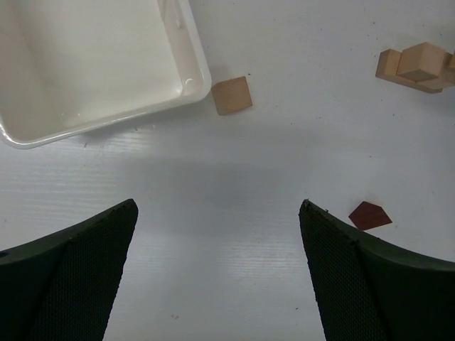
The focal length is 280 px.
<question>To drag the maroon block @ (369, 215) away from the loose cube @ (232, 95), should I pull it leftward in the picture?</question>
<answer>no</answer>
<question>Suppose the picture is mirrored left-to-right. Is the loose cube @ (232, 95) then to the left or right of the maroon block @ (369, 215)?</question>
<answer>right</answer>
